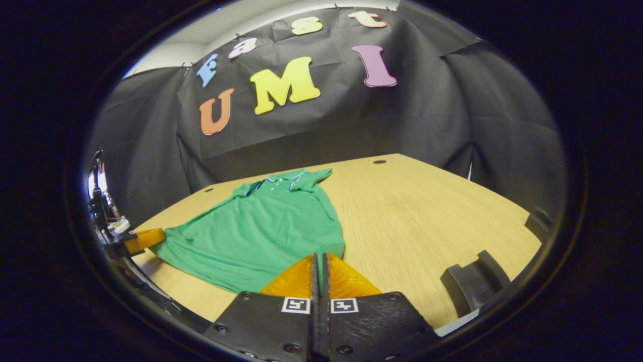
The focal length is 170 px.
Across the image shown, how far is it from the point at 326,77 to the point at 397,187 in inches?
24.92

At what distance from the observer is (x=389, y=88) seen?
54.6cm

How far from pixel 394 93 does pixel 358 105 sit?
0.608 ft

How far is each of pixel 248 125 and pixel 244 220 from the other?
62.7 cm

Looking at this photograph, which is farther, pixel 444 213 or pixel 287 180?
pixel 287 180

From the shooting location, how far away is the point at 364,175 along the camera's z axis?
0.485 m

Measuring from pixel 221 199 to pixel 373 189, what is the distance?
1.699 feet

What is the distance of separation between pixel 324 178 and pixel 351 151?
0.288 m

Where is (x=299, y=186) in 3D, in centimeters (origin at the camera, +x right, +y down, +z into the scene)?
(-6.9, 0.1, 45.7)

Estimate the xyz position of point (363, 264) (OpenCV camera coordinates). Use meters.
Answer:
(0.049, 0.108, 0.169)

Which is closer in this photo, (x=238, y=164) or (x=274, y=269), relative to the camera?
(x=274, y=269)

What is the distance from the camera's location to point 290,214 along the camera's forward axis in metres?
0.329

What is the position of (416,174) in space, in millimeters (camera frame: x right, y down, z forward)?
(274, -39, 413)

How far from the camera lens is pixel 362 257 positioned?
18.0 centimetres

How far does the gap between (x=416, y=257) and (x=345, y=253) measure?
0.308ft

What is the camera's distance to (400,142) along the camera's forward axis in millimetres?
660

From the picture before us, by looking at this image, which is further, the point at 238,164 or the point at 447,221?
the point at 238,164

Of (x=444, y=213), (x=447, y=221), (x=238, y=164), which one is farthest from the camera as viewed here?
(x=238, y=164)

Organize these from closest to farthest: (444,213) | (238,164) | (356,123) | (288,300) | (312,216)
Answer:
(288,300) → (444,213) → (312,216) → (356,123) → (238,164)

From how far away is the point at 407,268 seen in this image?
0.143 metres

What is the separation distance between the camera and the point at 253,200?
432 mm

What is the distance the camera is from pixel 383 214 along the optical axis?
26.5cm

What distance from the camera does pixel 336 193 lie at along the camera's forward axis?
38.9 centimetres
